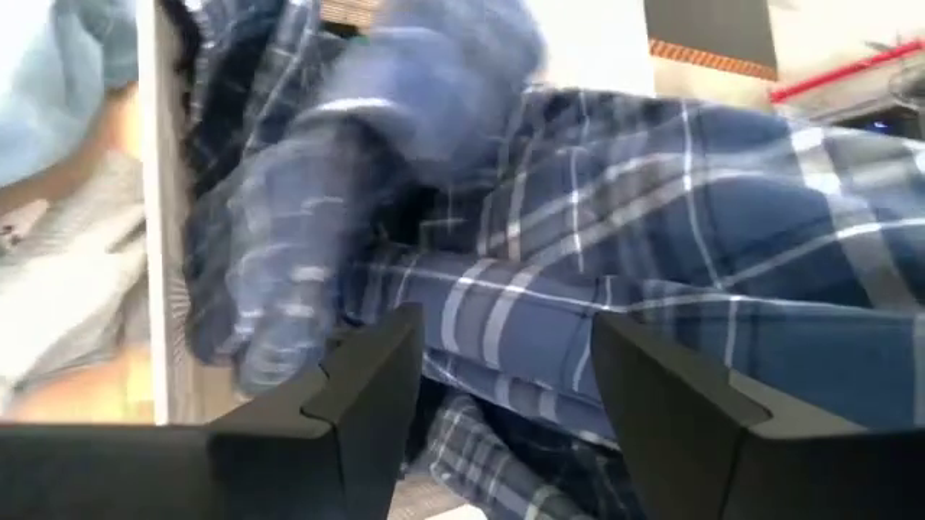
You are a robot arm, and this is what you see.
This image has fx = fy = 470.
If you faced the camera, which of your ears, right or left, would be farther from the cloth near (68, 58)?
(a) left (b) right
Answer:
a
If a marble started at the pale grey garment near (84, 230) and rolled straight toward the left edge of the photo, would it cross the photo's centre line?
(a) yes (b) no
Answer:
b
